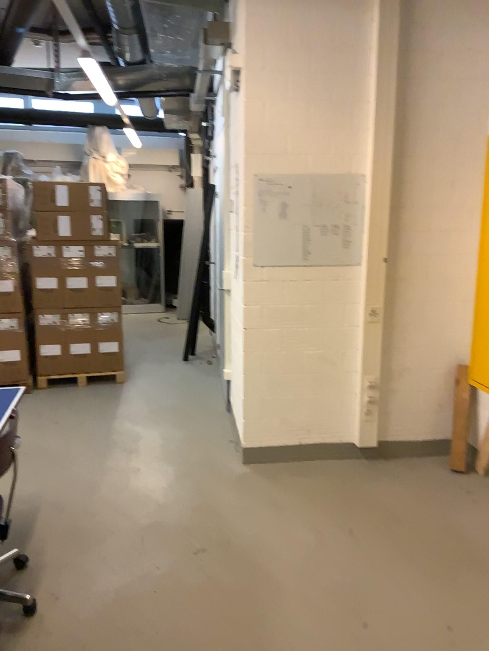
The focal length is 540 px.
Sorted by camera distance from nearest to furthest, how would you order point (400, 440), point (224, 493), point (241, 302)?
point (224, 493) → point (241, 302) → point (400, 440)

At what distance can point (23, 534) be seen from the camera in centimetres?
271

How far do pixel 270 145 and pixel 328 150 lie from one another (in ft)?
1.15

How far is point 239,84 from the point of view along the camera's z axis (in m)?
3.09

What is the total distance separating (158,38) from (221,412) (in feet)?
10.4

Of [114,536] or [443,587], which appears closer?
[443,587]

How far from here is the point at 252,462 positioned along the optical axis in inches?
137

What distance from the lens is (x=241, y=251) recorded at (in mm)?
3289

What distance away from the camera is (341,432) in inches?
140

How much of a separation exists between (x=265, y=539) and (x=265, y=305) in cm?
134

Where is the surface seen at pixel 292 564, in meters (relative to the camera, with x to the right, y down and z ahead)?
(0.23, 1.13, 2.48)

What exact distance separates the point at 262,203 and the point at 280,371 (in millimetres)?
1041

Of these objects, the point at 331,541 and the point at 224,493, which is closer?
the point at 331,541

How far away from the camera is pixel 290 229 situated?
3256 mm

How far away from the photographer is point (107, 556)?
253 cm

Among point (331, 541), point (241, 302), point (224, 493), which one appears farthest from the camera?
point (241, 302)

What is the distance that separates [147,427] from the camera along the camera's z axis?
13.5ft

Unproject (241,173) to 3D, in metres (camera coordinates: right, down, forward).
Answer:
(-0.01, -0.86, 3.20)

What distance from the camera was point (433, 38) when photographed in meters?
3.16

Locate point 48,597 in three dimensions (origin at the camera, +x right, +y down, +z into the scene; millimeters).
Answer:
(-812, 1164, 2258)

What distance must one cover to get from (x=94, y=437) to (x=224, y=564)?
5.78 ft

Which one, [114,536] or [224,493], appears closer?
[114,536]

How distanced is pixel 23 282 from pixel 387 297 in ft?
10.5
